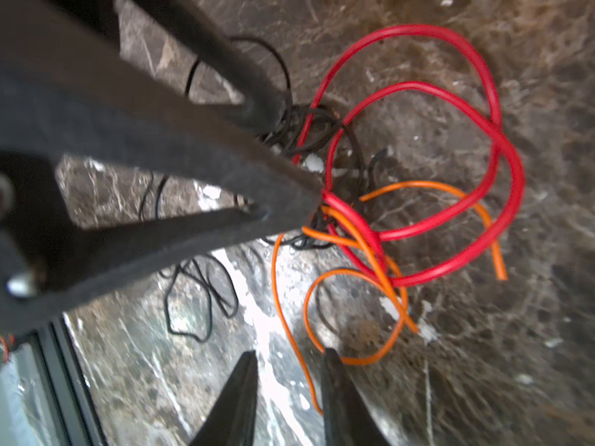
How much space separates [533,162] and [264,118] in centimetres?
9.2

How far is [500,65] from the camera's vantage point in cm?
8.4

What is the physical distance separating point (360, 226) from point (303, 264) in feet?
0.141

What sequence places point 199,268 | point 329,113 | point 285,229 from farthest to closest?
point 199,268 > point 329,113 > point 285,229

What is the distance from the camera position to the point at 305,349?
11.1cm

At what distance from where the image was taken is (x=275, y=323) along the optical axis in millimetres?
117

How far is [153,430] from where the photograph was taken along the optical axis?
0.153m

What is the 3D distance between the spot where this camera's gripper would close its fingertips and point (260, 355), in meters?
0.031

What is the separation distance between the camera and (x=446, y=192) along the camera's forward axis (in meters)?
0.090

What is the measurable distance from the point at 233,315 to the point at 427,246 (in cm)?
9.5

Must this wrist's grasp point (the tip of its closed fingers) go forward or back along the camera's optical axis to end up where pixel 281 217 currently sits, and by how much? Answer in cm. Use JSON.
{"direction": "back", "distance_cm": 2.5}

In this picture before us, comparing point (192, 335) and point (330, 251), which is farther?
point (192, 335)

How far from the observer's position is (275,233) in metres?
0.074

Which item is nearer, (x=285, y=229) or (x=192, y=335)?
(x=285, y=229)

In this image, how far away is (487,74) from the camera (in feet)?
0.270

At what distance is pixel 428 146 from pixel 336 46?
5.6cm

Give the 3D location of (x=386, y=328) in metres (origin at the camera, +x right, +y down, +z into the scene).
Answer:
(0.034, 0.038, 0.098)

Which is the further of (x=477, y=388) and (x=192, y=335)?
(x=192, y=335)

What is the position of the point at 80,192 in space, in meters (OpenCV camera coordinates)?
(-0.170, -0.022, 0.190)

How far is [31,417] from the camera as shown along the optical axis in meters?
0.208

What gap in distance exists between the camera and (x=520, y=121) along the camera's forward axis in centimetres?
8.1

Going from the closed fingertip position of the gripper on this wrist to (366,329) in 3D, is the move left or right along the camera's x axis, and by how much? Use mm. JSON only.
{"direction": "right", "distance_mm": 31}

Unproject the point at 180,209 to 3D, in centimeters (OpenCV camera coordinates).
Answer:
(-6.9, -0.7, 14.4)

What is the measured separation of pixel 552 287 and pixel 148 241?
117 millimetres

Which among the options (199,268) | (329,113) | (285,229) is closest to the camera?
(285,229)

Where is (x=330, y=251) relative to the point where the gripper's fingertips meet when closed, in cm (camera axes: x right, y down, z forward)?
(1.8, -3.8, 1.2)
